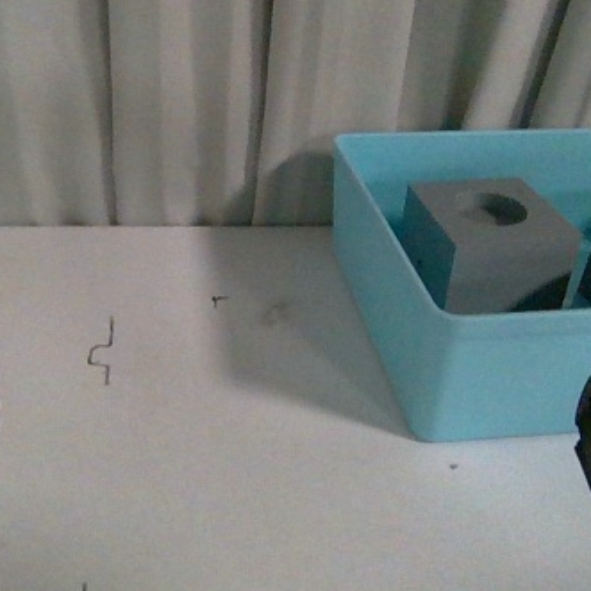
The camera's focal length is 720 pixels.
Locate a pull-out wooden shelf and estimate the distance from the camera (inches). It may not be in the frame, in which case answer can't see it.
can't see it
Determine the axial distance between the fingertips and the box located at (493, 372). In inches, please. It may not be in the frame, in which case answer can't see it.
approximately 8.8 inches
